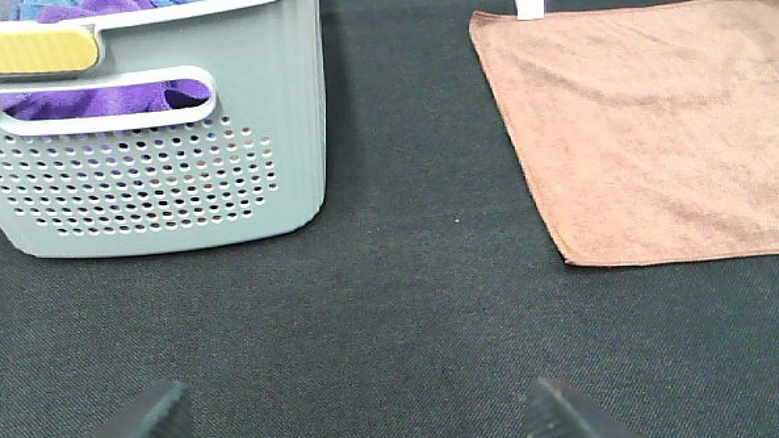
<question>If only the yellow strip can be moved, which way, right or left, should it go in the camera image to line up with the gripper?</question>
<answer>right</answer>
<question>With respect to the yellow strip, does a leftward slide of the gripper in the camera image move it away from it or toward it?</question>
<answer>toward it</answer>
